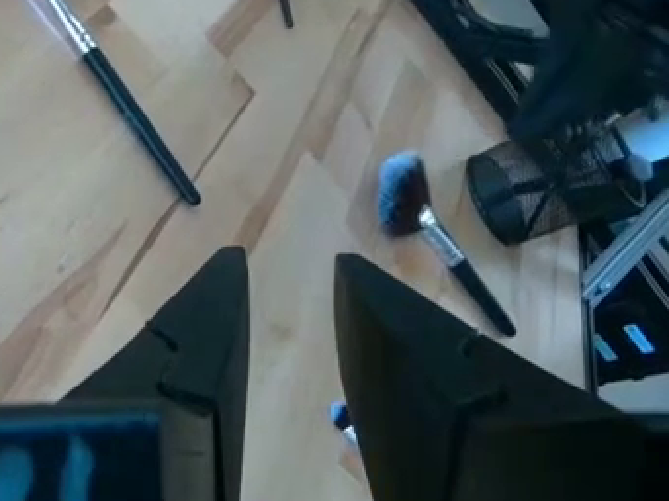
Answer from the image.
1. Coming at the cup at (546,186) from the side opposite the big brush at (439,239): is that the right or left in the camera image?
Right.
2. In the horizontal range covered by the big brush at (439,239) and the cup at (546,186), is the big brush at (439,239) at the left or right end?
Left.
